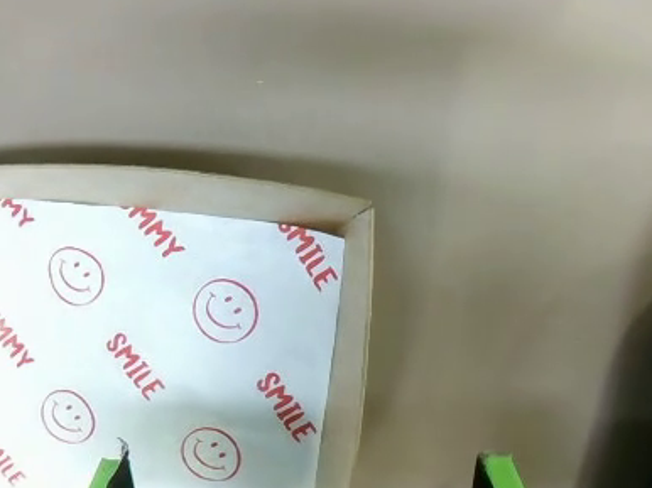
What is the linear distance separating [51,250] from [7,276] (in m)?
0.017

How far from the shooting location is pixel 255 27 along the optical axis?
153 millimetres

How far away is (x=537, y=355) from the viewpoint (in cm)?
15.7

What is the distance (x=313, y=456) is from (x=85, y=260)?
8.4cm

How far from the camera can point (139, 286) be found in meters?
0.160

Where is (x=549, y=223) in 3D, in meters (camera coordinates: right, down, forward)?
(0.058, -0.006, 0.153)

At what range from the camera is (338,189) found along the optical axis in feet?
0.511

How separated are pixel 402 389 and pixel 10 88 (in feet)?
0.465

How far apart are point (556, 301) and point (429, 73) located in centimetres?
6.8

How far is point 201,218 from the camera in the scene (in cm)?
15.6

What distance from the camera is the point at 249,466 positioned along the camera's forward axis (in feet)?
0.548

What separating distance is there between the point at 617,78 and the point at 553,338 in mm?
72

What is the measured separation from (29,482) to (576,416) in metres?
0.169

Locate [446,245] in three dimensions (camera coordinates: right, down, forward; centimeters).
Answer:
(3.1, 0.0, 15.6)

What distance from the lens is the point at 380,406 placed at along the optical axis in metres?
0.162

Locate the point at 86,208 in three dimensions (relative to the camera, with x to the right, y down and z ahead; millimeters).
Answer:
(-63, -10, 155)

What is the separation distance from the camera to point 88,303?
0.532 feet

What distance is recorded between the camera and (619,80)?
0.146m
